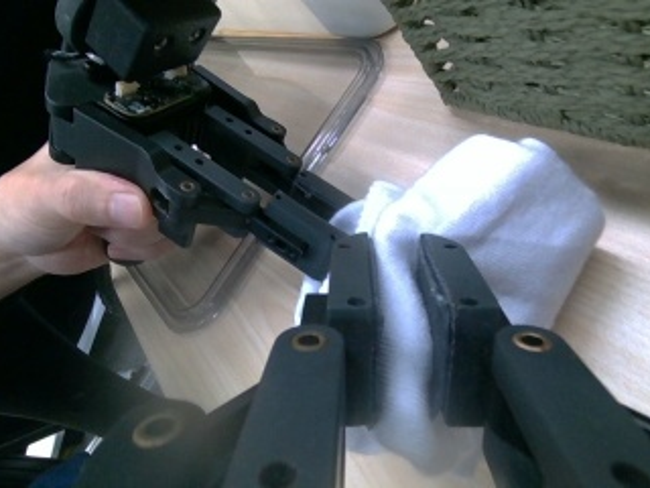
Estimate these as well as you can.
- viewer distance to the sock at (494, 216): 96 millimeters
- sensor-to-spot at (366, 421) distance: 79 millimeters
- depth reading for the spot at (151, 151): 162 millimeters
- the sock at (494, 216) / the spot at (7, 350) distance: 465 millimeters
- the spot at (7, 350) z-depth: 414 millimeters
- straight-line distance the spot at (17, 338) to the spot at (151, 151): 357 millimeters
